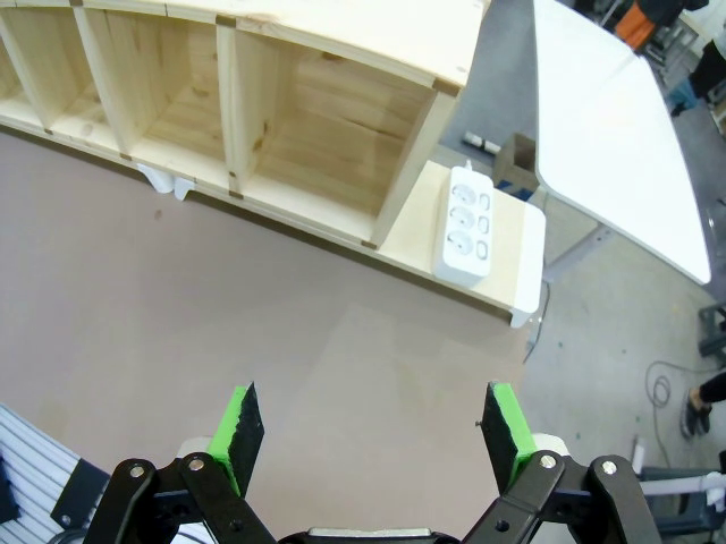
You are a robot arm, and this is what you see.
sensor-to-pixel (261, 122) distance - 473 mm
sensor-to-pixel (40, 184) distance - 524 mm
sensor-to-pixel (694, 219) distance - 884 mm
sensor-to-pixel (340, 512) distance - 452 mm
